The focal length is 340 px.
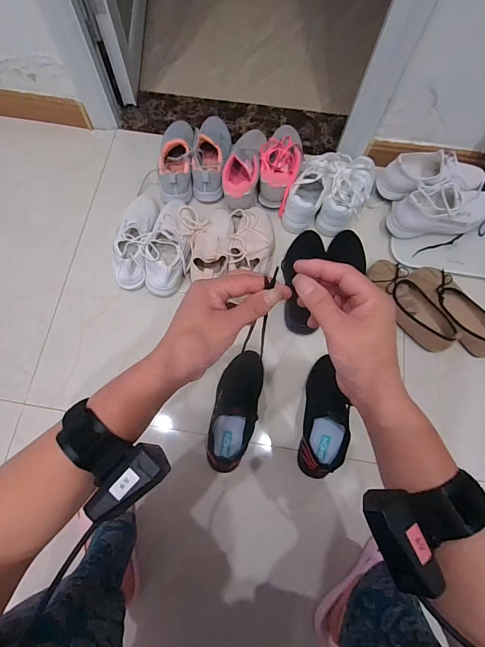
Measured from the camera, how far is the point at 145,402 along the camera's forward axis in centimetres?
27.5

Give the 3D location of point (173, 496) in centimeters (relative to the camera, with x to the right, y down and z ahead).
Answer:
(-14.1, 35.0, 66.7)

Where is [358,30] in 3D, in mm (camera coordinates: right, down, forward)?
(371, -940, 1110)

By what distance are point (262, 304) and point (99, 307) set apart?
23.45 inches

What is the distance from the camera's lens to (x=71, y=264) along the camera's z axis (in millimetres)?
810

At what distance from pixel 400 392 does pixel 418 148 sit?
0.842 meters

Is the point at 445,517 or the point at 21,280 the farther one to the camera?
the point at 21,280

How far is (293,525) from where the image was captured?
651mm

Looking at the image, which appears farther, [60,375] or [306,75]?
[306,75]

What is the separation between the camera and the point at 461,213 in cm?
77.9

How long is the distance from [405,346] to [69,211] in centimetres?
88.7

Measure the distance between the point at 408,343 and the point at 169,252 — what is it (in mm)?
589

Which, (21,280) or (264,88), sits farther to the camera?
(264,88)

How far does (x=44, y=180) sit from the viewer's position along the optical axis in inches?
34.45

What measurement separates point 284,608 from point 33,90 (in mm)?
1304

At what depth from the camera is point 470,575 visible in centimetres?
24.0

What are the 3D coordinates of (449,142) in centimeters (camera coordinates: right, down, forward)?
(50.8, -44.4, 85.1)

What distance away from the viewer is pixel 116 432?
26.9 centimetres

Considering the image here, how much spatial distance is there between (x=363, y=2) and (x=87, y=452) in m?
1.567

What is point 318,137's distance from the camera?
0.945 meters

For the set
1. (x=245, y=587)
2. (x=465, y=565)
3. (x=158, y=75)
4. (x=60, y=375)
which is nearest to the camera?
(x=465, y=565)

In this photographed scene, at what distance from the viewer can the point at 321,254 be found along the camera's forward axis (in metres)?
0.809

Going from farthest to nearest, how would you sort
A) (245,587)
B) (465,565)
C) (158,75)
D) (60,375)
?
(158,75)
(60,375)
(245,587)
(465,565)
